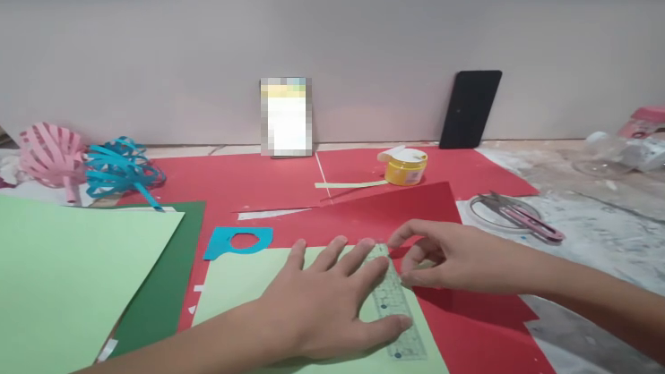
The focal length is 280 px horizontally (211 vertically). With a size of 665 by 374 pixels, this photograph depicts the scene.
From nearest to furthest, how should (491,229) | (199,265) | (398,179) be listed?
(199,265), (491,229), (398,179)

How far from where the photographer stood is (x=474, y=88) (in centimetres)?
51.6

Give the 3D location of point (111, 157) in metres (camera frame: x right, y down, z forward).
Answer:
(-0.328, -0.058, 0.411)

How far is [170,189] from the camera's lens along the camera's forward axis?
416 millimetres

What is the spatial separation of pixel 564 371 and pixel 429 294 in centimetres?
11.2

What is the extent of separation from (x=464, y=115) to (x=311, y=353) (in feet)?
1.73

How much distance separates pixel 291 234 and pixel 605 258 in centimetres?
34.5

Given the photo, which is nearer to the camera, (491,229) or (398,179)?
(491,229)

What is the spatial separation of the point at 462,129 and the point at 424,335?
46.1cm

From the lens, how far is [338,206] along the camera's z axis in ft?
1.17

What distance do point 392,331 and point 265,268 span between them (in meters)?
0.14

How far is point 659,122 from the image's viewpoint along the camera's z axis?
1.356 feet

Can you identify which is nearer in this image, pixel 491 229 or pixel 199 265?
pixel 199 265

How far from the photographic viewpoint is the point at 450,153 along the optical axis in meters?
0.55

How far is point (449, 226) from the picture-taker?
24.5 centimetres

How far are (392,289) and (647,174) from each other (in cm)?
51.1

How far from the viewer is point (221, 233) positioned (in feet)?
1.06

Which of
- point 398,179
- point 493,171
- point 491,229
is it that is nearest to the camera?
point 491,229

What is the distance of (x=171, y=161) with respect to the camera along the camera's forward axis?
1.625 feet

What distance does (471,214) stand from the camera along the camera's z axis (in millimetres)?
375

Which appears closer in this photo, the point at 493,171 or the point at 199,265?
the point at 199,265

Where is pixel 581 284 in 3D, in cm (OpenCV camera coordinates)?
(15.1, 7.9, 17.4)

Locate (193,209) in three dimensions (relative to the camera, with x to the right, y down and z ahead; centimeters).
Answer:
(-18.5, 4.0, 36.4)
